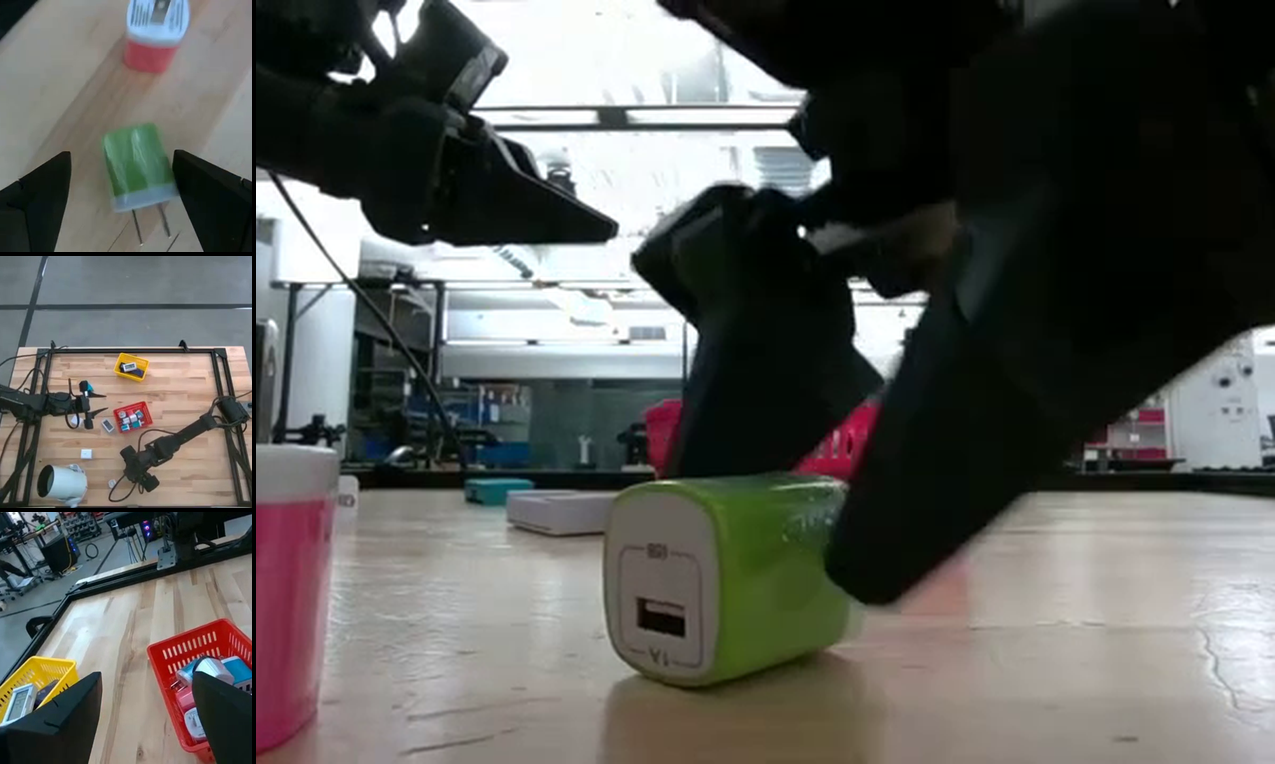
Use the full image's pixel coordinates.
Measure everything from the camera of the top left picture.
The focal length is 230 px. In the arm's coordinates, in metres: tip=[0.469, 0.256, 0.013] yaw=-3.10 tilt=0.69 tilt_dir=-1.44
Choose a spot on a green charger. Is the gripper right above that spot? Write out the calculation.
Green charger: pixel (136, 166)
Spot straight below the gripper: (128, 162)
Offset right in the image ≈ 0.003 m
Offset up in the image ≈ -0.004 m
Image right, in the arm's axes = (cos(yaw), sin(yaw)) = (cos(-3.10), sin(-3.10)) = (-0.999, -0.042)
Image up, in the arm's axes = (-sin(yaw), cos(yaw)) = (0.042, -0.999)
Move = offset right · image right + offset up · image up = 0.003 · (-0.999, -0.042) + (-0.004) · (0.042, -0.999) = (-0.003, 0.004) m
Target = tip + move = (0.469, 0.256) + (-0.003, 0.004) = (0.466, 0.260) m
Length of the move = √((-0.003)² + 0.004²) = 0.005 m
Lined up (within 0.02 m)? 0.005 < 0.02, so yes
